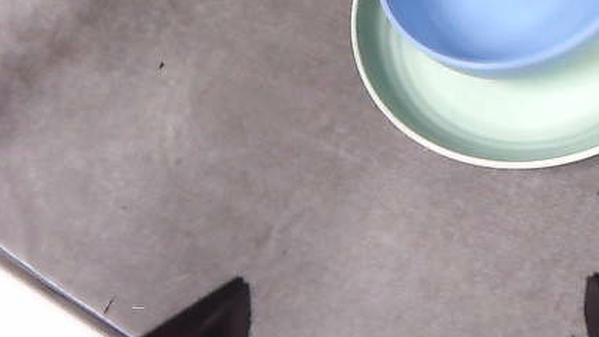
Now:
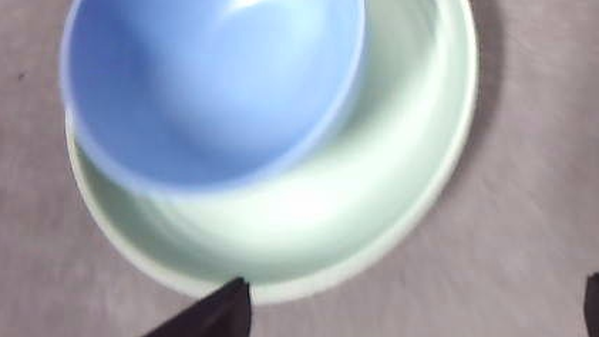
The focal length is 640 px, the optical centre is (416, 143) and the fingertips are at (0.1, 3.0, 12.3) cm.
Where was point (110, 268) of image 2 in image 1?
[349, 124]
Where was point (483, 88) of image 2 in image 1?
out of view
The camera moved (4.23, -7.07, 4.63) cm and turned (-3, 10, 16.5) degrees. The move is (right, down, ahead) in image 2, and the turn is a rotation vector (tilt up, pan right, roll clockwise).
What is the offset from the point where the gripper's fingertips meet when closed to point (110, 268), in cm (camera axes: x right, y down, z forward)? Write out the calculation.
Match in image 1: (349, 124)
Lens distortion: small
Without the rotation = (349, 124) rotated by (3, -10, -16.5) degrees = (226, 127)
Parallax in y = 127 - 268 = -141 px
Pixels from centre = 127 - 143 = -16 px
Depth = (focal length * move down - pixels from centre * move ahead) / parallax = (640 * (-7.07) - (-16) * 4.63) / (-141) = (-4524.8 - (-74.08)) / (-141) = -4450.72 / (-141) = 31.6 cm
Right of the camera = (x - centre x) * depth / focal length = (110 - 416) * 31.6 / 640 = -15.1 cm
Down from the camera = (y - centre y) * depth / focal length = (268 - 143) * 31.6 / 640 = 6.2 cm
Offset = (right, down, depth) - fingertips = (-15.1, 6.2, 31.6) - (0.1, 3.0, 12.3) = (-15.2, 3.2, 19.3) cm
Would the fingertips close on that exact spot? no
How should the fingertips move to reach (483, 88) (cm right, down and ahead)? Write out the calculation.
Match in image 1: out of view, so can't triangulate
Depth ~ 29.8 cm
Right of the camera = (x - centre x) * depth / focal length = (483 - 416) * 29.8 / 640 = 3.1 cm
Down from the camera = (y - centre y) * depth / focal length = (88 - 143) * 29.8 / 640 = -2.6 cm
Offset = (right, down, depth) - fingertips = (3.1, -2.6, 29.8) - (0.1, 3.0, 12.3) = (3.0, -5.6, 17.5) cm
Would the fingertips close on that exact spot? no
